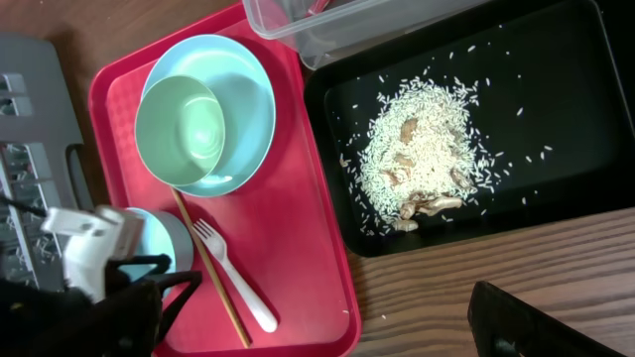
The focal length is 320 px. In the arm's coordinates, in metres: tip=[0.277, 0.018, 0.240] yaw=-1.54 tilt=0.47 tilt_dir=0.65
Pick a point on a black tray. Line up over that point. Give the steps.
Black tray: pixel (568, 93)
Spot straight below the gripper: (383, 200)
Error right in the image ≈ 0.156 m
Error up in the image ≈ 0.100 m
Image right, in the arm's axes = (cos(yaw), sin(yaw)) = (cos(-1.54), sin(-1.54)) = (0.031, -1.000)
Image up, in the arm's axes = (-sin(yaw), cos(yaw)) = (1.000, 0.031)
Move = error right × image right + error up × image up = 0.156 × (0.031, -1.000) + 0.100 × (1.000, 0.031) = (0.105, -0.153) m
Goal = tip + move = (0.277, 0.018) + (0.105, -0.153) = (0.382, -0.135) m
Distance to move = √(0.105² + (-0.153)²) = 0.186 m
Already lined up (within 0.02 m)? 0.186 ≥ 0.02, so no
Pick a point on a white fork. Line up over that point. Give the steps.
White fork: pixel (212, 239)
Spot straight below the gripper: (383, 200)
Error right in the image ≈ -0.205 m
Error up in the image ≈ -0.056 m
Image right, in the arm's axes = (cos(yaw), sin(yaw)) = (cos(-1.54), sin(-1.54)) = (0.031, -1.000)
Image up, in the arm's axes = (-sin(yaw), cos(yaw)) = (1.000, 0.031)
Move = error right × image right + error up × image up = -0.205 × (0.031, -1.000) + (-0.056) × (1.000, 0.031) = (-0.062, 0.203) m
Goal = tip + move = (0.277, 0.018) + (-0.062, 0.203) = (0.215, 0.221) m
Distance to move = √((-0.062)² + 0.203²) = 0.212 m
Already lined up (within 0.02 m)? 0.212 ≥ 0.02, so no
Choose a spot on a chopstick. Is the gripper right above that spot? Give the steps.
Chopstick: pixel (239, 327)
Spot straight below the gripper: (383, 200)
Error right in the image ≈ -0.170 m
Error up in the image ≈ -0.163 m
Image right, in the arm's axes = (cos(yaw), sin(yaw)) = (cos(-1.54), sin(-1.54)) = (0.031, -1.000)
Image up, in the arm's axes = (-sin(yaw), cos(yaw)) = (1.000, 0.031)
Move = error right × image right + error up × image up = -0.170 × (0.031, -1.000) + (-0.163) × (1.000, 0.031) = (-0.168, 0.165) m
Goal = tip + move = (0.277, 0.018) + (-0.168, 0.165) = (0.109, 0.183) m
Distance to move = √((-0.168)² + 0.165²) = 0.235 m
Lined up (within 0.02 m)? 0.235 ≥ 0.02, so no
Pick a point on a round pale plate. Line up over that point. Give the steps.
Round pale plate: pixel (208, 58)
Spot straight below the gripper: (383, 200)
Error right in the image ≈ -0.202 m
Error up in the image ≈ 0.160 m
Image right, in the arm's axes = (cos(yaw), sin(yaw)) = (cos(-1.54), sin(-1.54)) = (0.031, -1.000)
Image up, in the arm's axes = (-sin(yaw), cos(yaw)) = (1.000, 0.031)
Move = error right × image right + error up × image up = -0.202 × (0.031, -1.000) + 0.160 × (1.000, 0.031) = (0.154, 0.207) m
Goal = tip + move = (0.277, 0.018) + (0.154, 0.207) = (0.431, 0.225) m
Distance to move = √(0.154² + 0.207²) = 0.258 m
Already lined up (within 0.02 m)? 0.258 ≥ 0.02, so no
